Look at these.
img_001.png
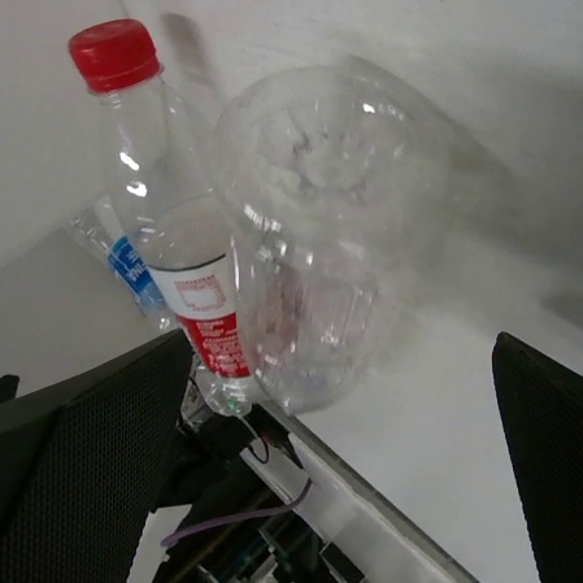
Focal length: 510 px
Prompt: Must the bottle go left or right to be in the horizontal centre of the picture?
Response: Right

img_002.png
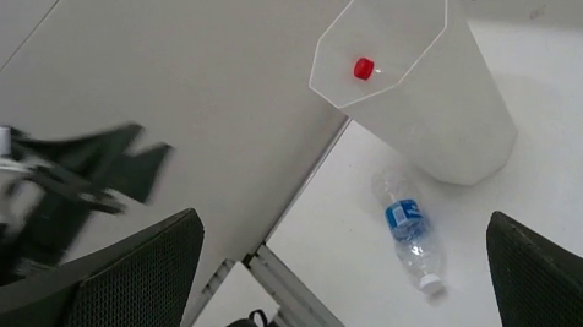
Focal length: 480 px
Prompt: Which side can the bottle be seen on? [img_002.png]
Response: Right

